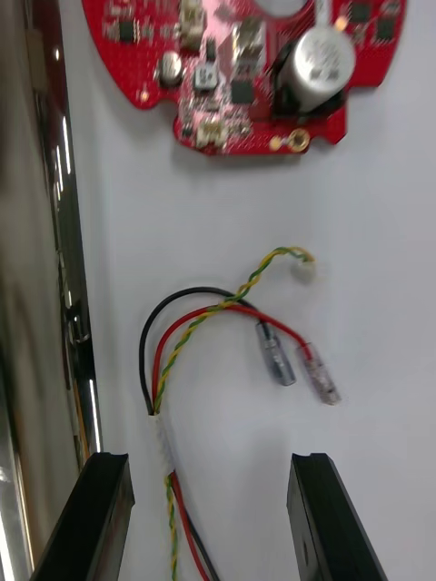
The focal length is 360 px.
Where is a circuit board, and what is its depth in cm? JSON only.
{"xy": [220, 71], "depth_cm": 9.9}
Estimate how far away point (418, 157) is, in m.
0.110
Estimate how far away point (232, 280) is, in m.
0.121
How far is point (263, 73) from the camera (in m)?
0.101
